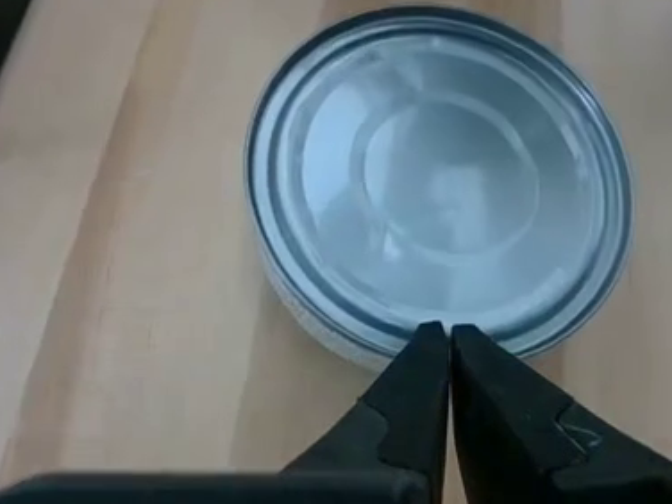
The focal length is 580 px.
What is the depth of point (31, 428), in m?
0.12
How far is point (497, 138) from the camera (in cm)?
12.5
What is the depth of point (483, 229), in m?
0.12
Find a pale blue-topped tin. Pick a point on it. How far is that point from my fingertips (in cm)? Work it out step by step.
Where the fingertips would meet: pixel (448, 351), depth ≈ 11.0 cm
Pale blue-topped tin: pixel (438, 181), depth ≈ 11.9 cm
Ahead = object depth − fingertip depth = 11.9 − 11.0 = 0.9 cm
Right of the fingertips ≈ -0.1 cm
Down from the fingertips ≈ -3.3 cm
Straight-line distance = √(ahead² + right² + down²) = √(0.9² + (-0.1)² + (-3.3)²) = 3.4 cm
